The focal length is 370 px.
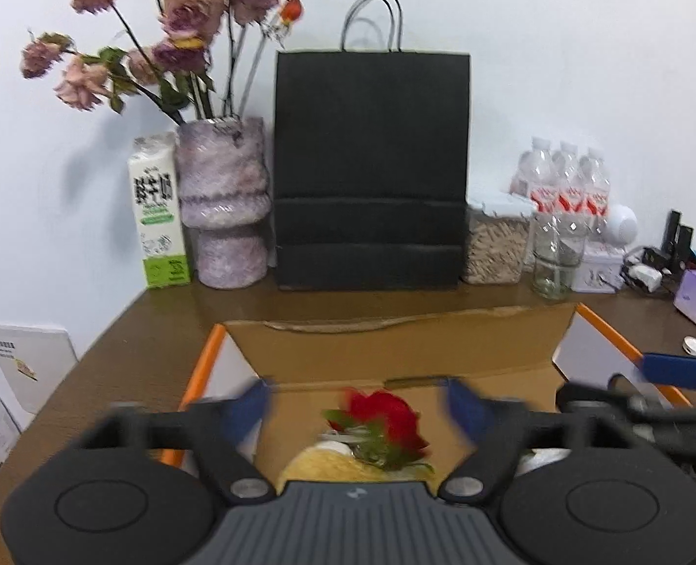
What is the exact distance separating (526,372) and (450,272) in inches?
8.03

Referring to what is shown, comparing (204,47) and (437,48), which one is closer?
(204,47)

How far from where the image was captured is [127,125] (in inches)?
20.05

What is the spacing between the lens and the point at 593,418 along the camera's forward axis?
3.11 inches

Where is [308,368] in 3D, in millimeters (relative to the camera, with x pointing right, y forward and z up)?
(-34, 302, -72)

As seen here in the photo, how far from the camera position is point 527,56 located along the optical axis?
46.7cm

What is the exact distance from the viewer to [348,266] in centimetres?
49.1

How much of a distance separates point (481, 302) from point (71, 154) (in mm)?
761

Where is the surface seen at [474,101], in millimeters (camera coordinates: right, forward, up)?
(198, 506, 289)

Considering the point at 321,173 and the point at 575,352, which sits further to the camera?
the point at 321,173

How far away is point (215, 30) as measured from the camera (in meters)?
0.315

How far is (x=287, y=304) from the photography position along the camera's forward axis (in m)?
0.469

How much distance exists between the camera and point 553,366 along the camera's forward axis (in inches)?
12.68

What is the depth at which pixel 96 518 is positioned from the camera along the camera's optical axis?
0.133ft

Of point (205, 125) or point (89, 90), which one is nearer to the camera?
point (89, 90)

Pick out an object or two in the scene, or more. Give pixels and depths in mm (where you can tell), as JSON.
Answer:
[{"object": "milk carton", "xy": [158, 209], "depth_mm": 474}, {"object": "brown table", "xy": [131, 336], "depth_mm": 390}, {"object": "open cardboard box", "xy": [400, 341], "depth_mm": 298}, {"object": "red rose", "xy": [386, 419]}, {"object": "black paper bag", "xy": [371, 170], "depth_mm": 449}]

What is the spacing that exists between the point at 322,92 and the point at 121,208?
1.394 ft

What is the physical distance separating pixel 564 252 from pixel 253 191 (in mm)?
455
